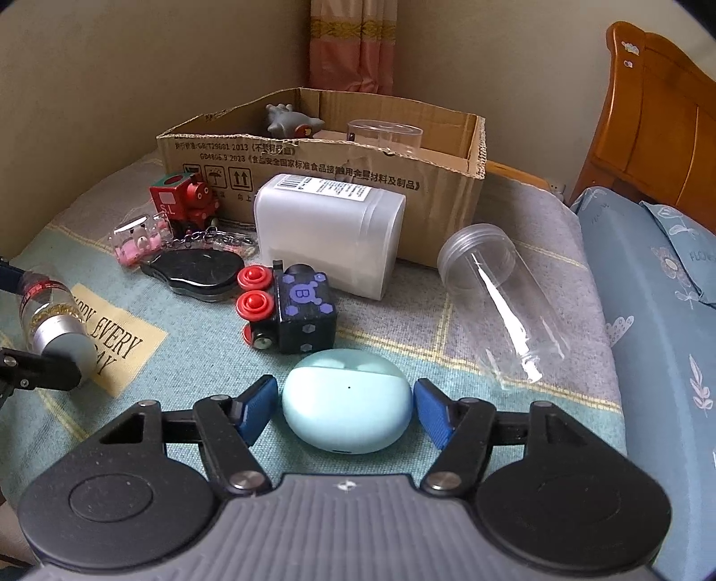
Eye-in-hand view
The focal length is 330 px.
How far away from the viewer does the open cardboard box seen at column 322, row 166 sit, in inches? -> Approximately 7.7 inches
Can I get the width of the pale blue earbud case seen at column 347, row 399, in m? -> Approximately 0.053 meters
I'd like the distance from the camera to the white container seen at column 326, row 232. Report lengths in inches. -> Approximately 7.1 inches
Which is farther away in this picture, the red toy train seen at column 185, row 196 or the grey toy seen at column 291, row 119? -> The grey toy
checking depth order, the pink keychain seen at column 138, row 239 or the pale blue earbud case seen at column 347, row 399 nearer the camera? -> The pale blue earbud case
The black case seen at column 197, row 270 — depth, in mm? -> Approximately 204 millimeters
